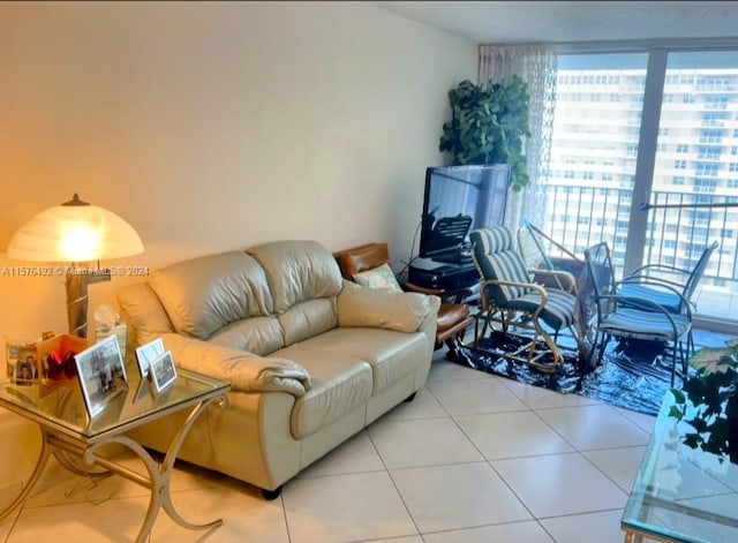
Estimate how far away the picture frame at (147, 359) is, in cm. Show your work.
Edge pixels: (137, 363), (165, 350)
Actual size ≈ 10.5 cm
Apparent size = √((165 - 137)² + (363 - 350)²) = 31 px
Focal length ≈ 610 px
Depth = focal length × actual size / apparent size = 610 × 10.5 / 31 = 206.6 cm
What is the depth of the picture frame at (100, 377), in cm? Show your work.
Edge pixels: (114, 335), (90, 420)
Actual size ≈ 28.6 cm
Apparent size = √((114 - 90)² + (420 - 335)²) = 88 px
Depth = focal length × actual size / apparent size = 610 × 28.6 / 88 = 198.2 cm
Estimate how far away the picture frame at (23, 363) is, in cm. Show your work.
Edge pixels: (22, 342), (22, 385)
Actual size ≈ 14.7 cm
Apparent size = 385 - 342 = 43 px
Depth = focal length × actual size / apparent size = 610 × 14.7 / 43 = 208.5 cm
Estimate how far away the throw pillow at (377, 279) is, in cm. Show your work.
Edge pixels: (353, 277), (399, 283)
Actual size ≈ 27.4 cm
Apparent size = √((399 - 353)² + (283 - 277)²) = 46 px
Depth = focal length × actual size / apparent size = 610 × 27.4 / 46 = 363.3 cm
